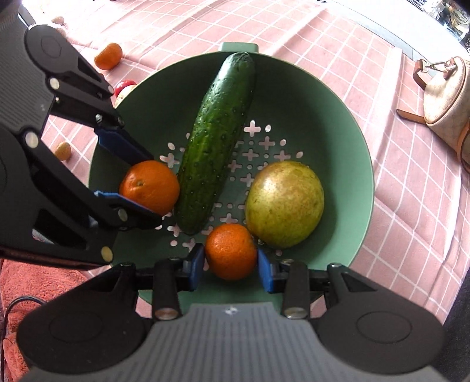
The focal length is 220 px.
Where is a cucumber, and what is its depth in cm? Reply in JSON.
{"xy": [217, 127], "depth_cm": 15.0}
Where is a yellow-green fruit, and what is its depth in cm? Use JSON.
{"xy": [284, 204], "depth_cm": 13.8}
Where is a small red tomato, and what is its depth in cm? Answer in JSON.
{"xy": [121, 85], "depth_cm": 21.4}
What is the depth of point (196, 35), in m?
0.260
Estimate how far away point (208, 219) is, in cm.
19.9
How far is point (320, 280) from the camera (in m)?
0.089
